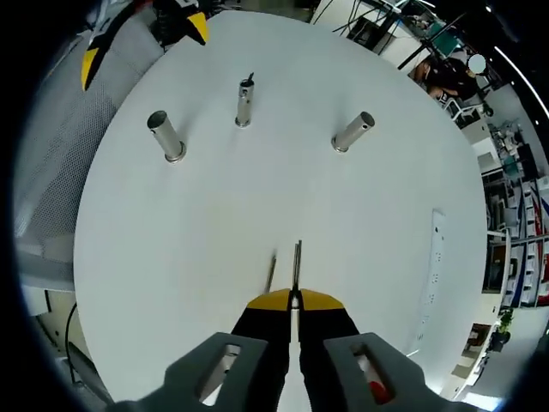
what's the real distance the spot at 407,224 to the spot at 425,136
Roughly 240 mm.
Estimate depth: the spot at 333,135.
Somewhere near 224 mm.
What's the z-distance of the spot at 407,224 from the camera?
About 237 mm from the camera.
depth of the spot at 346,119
236 mm or so.
